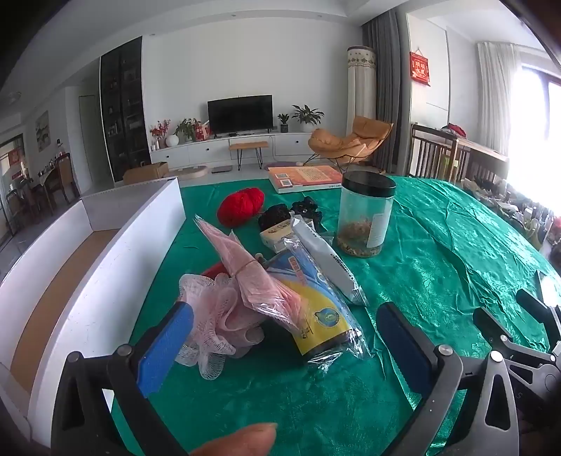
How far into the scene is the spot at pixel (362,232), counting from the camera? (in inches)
Around 13 in.

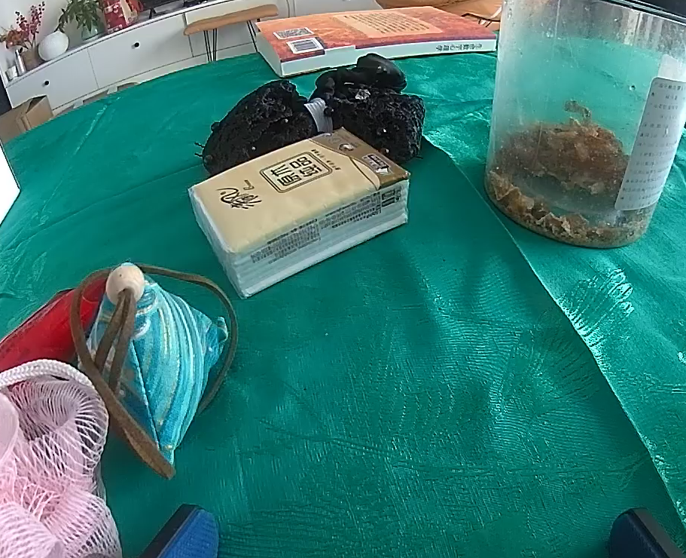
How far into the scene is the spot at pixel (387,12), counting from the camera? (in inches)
Around 19 in.

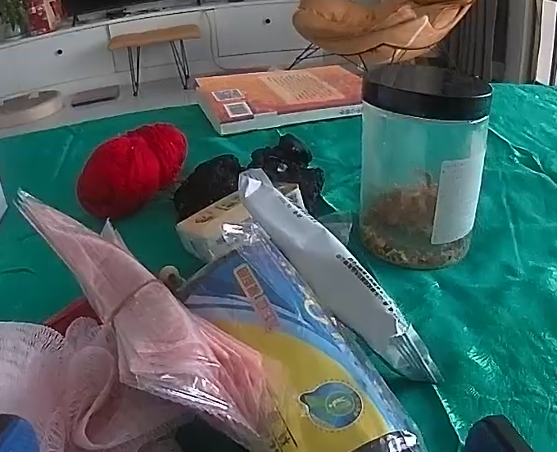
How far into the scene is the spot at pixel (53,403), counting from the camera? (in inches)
Around 7 in.

